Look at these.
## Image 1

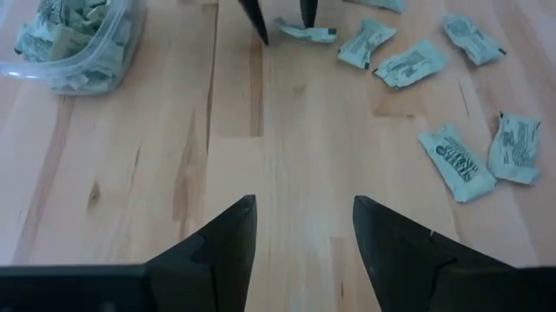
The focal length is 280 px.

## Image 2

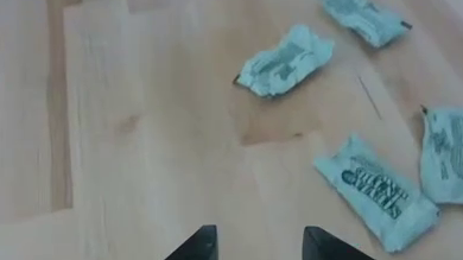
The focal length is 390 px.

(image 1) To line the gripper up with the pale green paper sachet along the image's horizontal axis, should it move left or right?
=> right
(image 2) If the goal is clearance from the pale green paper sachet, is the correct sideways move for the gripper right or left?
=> left
